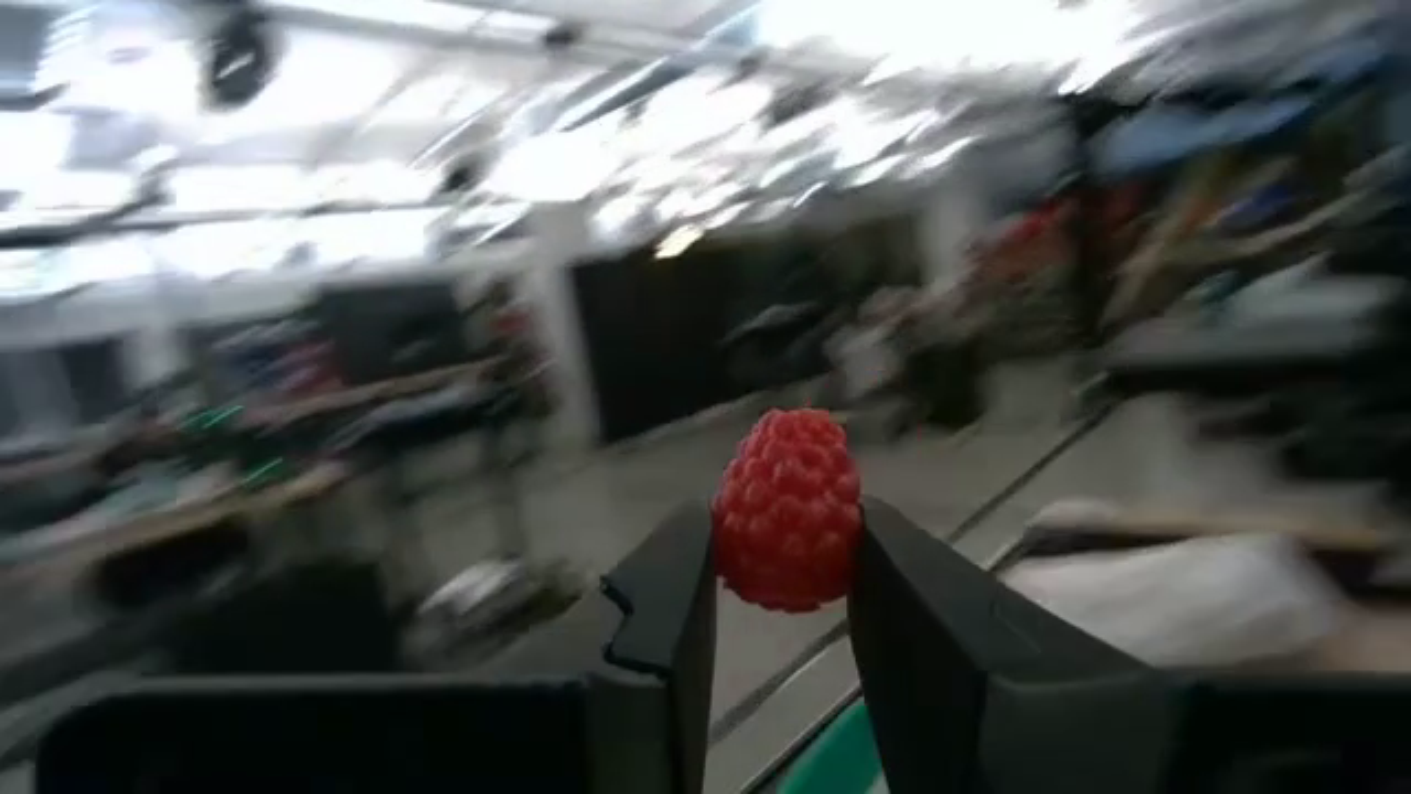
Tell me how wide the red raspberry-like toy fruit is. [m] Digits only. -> 0.019
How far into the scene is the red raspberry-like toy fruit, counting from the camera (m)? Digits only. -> 0.095
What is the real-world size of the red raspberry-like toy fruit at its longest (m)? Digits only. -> 0.028
